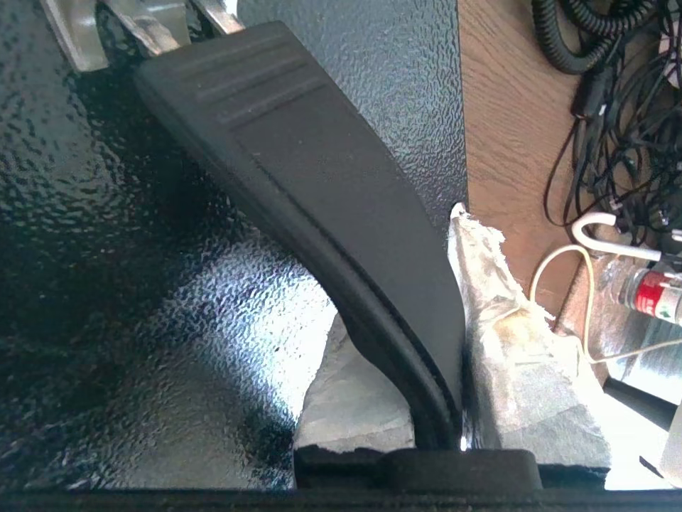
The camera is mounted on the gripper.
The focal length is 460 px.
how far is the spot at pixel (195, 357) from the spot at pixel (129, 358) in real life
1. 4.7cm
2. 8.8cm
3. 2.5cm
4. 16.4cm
3

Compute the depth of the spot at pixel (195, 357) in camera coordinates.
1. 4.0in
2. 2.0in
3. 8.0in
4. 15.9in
3

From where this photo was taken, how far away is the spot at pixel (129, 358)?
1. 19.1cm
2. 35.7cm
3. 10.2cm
1

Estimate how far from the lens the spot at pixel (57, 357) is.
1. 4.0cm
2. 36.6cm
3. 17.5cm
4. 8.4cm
3

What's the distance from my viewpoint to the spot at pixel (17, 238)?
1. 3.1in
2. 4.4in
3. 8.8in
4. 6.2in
4

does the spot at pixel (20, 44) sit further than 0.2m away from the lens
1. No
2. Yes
1

